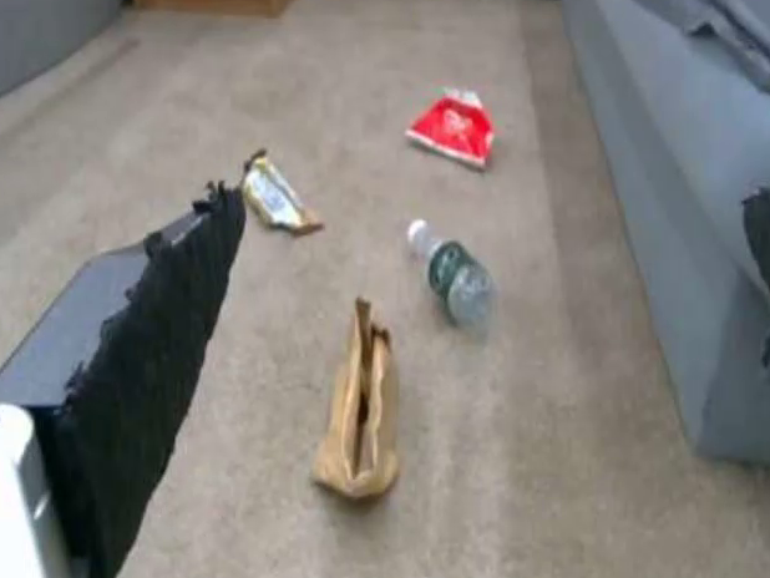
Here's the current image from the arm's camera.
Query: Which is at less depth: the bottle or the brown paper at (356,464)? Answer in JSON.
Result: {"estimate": "brown paper"}
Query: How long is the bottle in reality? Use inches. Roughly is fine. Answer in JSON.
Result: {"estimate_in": 6}
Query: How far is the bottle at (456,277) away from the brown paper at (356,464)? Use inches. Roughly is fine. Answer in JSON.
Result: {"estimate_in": 9}
